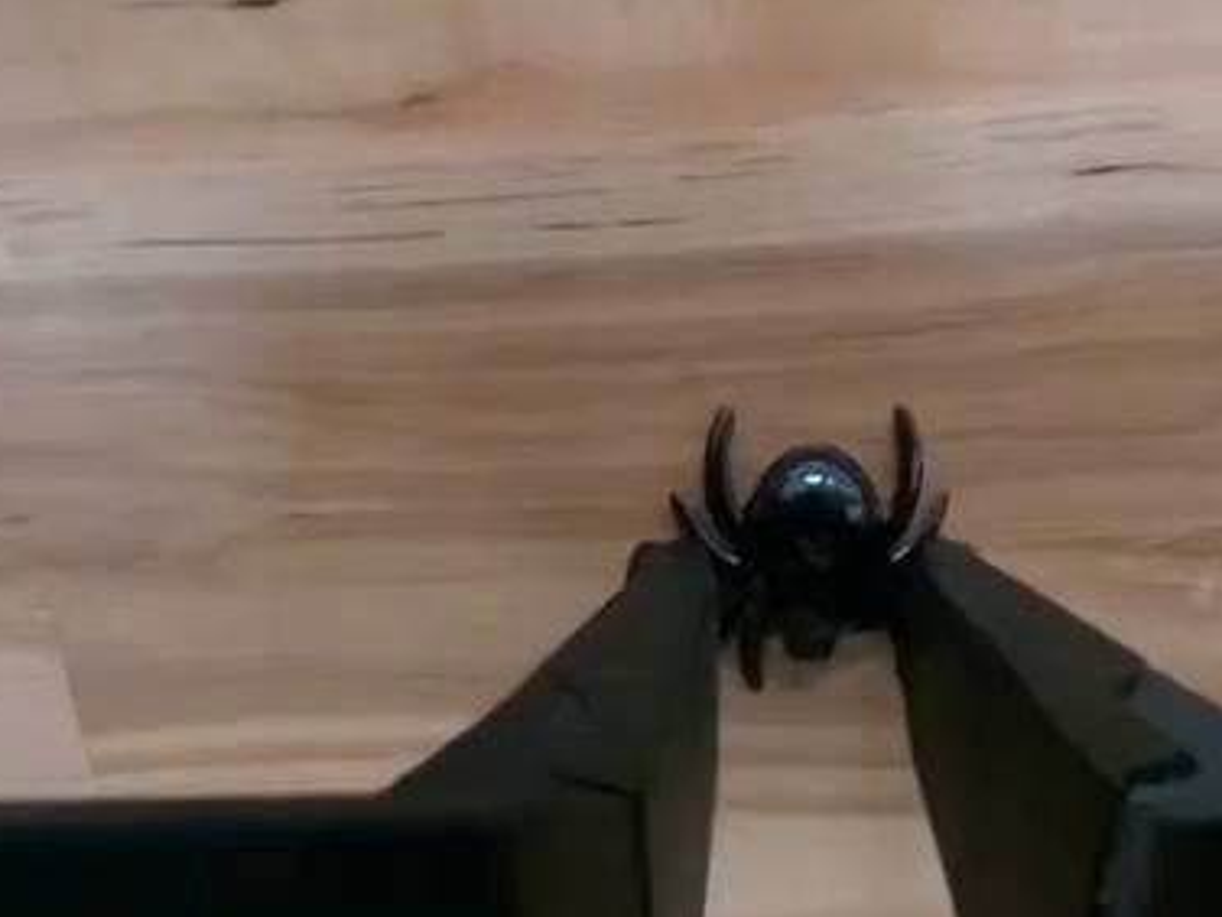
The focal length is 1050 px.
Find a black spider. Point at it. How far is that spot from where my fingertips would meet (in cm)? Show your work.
Where the fingertips would meet: at (827, 573), depth ≈ 10.9 cm
Black spider: at (804, 518), depth ≈ 8.9 cm
Forward = object depth - fingertip depth = 8.9 - 10.9 = -2.0 cm
Right of the fingertips ≈ -0.4 cm
Down from the fingertips ≈ -0.8 cm
Distance = √(forward² + right² + down²) = √((-2.0)² + (-0.4)² + (-0.8)²) = 2.2 cm
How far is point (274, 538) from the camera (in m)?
0.093
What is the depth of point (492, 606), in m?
0.093
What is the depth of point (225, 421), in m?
0.091
